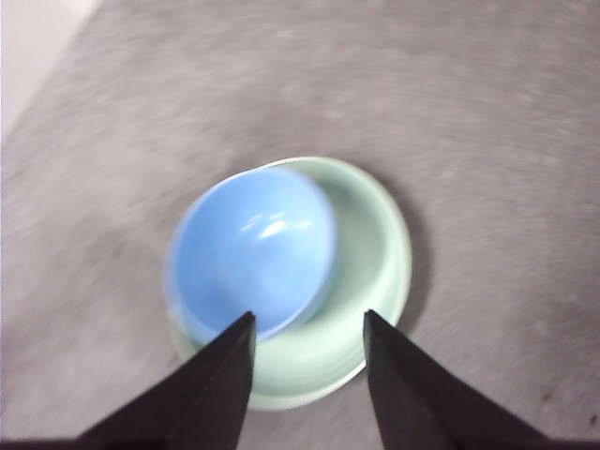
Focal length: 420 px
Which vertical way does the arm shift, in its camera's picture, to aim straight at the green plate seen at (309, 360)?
down
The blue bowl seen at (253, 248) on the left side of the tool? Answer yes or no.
yes
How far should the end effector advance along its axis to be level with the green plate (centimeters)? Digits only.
14.5
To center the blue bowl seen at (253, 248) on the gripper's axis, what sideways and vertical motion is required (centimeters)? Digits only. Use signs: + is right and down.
-4.6, 7.7
